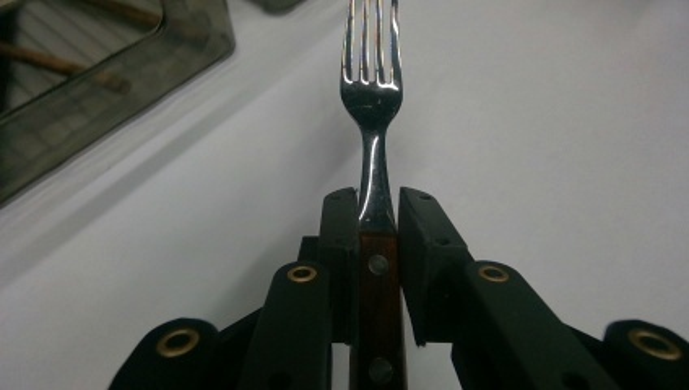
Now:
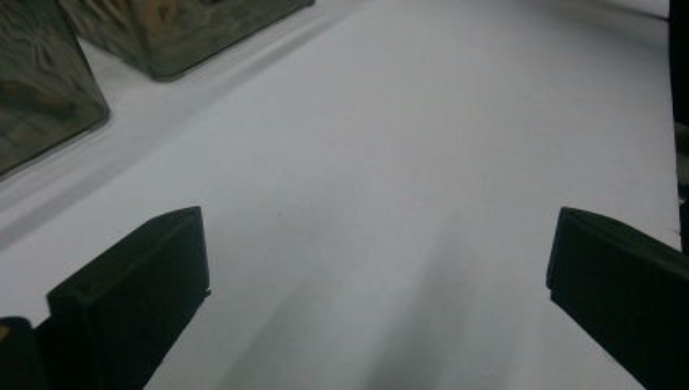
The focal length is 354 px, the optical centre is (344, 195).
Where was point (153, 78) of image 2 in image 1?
[267, 11]
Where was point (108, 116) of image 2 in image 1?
[234, 47]
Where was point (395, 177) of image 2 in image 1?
[501, 116]
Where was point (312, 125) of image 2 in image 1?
[418, 61]
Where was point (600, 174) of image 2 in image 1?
out of view
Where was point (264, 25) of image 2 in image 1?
out of view
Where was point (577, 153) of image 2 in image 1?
out of view
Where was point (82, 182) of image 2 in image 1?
[220, 108]
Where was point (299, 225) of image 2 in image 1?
[412, 155]
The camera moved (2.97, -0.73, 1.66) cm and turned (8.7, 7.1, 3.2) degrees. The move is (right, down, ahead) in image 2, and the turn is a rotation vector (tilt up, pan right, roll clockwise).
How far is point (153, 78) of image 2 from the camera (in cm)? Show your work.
In image 1: (267, 11)
Lens distortion: small
With the camera's turn undone = (267, 11) rotated by (-8.7, -7.1, -3.2) degrees = (217, 75)
Disparity in x = 217 − 153 = 64 px
Pixels from centre = 217 − 344 = -127 px
Depth = (focal length × move right − pixels from centre × move ahead) / disparity = (354 × 2.97 − (-127) × 1.66) / 64 = (1051.38 − (-210.82)) / 64 = 1262.2 / 64 = 19.7 cm
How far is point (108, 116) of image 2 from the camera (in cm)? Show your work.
In image 1: (234, 47)
Lens distortion: small
With the camera's turn undone = (234, 47) rotated by (-8.7, -7.1, -3.2) degrees = (184, 109)
Disparity in x = 184 − 108 = 76 px
Pixels from centre = 184 − 344 = -160 px
Depth = (focal length × move right − pixels from centre × move ahead) / disparity = (354 × 2.97 − (-160) × 1.66) / 76 = (1051.38 − (-265.6)) / 76 = 1316.98 / 76 = 17.3 cm
